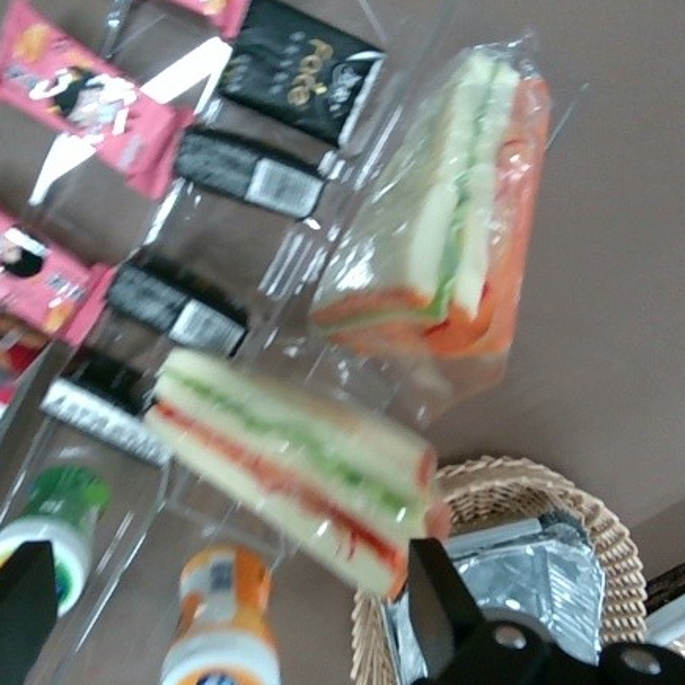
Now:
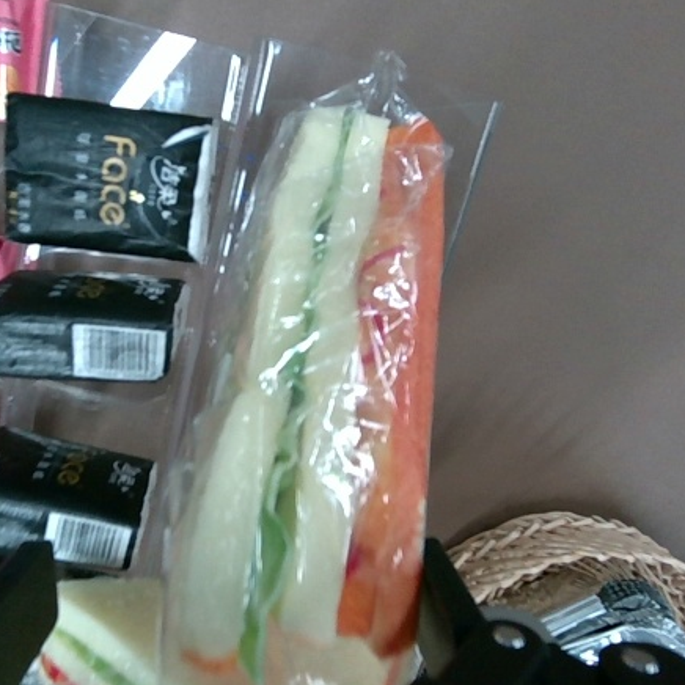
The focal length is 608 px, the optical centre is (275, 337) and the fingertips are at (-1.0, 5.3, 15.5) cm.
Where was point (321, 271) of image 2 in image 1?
[480, 137]
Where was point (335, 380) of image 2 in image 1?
[486, 194]
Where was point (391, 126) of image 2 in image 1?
[522, 77]
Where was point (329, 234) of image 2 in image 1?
[484, 121]
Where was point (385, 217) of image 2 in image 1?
[518, 123]
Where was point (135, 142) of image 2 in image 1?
[334, 49]
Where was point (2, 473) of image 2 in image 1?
[154, 267]
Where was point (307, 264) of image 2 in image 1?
[472, 132]
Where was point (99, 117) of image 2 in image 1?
[313, 25]
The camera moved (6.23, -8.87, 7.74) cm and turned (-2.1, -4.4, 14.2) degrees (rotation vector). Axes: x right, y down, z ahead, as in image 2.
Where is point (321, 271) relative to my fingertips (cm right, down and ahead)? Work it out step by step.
Match in image 1: (480, 137)
Lens distortion: small
Without the rotation = (480, 137) rotated by (2.1, 4.4, -14.2) degrees = (475, 54)
Shift in y = 54 - 271 = -217 px
Pixels from centre = 54 - 337 = -283 px
Depth = (focal length · move down - pixels from centre · move ahead) / shift = (608 · (-8.87) - (-283) · 7.74) / (-217) = (-5392.96 - (-2190.42)) / (-217) = -3202.54 / (-217) = 14.8 cm
Right of the camera = (x - centre x) · depth / focal length = (321 - 275) · 14.8 / 608 = 1.1 cm
Down from the camera = (y - centre y) · depth / focal length = (271 - 337) · 14.8 / 608 = -1.6 cm
Offset = (right, down, depth) - fingertips = (1.1, -1.6, 14.8) - (-1.0, 5.3, 15.5) = (2.1, -6.9, -0.7) cm
Between the fingers? no
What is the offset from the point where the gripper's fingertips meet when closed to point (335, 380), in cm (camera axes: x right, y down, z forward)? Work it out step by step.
Match in image 1: (486, 194)
Lens distortion: small
Without the rotation = (486, 194) rotated by (2.1, 4.4, -14.2) degrees = (495, 111)
Shift in y = 111 - 380 = -269 px
Pixels from centre = 111 - 337 = -226 px
Depth = (focal length · move down - pixels from centre · move ahead) / shift = (608 · (-8.87) - (-226) · 7.74) / (-269) = (-5392.96 - (-1749.24)) / (-269) = -3643.72 / (-269) = 13.5 cm
Right of the camera = (x - centre x) · depth / focal length = (335 - 275) · 13.5 / 608 = 1.3 cm
Down from the camera = (y - centre y) · depth / focal length = (380 - 337) · 13.5 / 608 = 1.0 cm
Offset = (right, down, depth) - fingertips = (1.3, 1.0, 13.5) - (-1.0, 5.3, 15.5) = (2.3, -4.3, -2.0) cm
Between the fingers? no
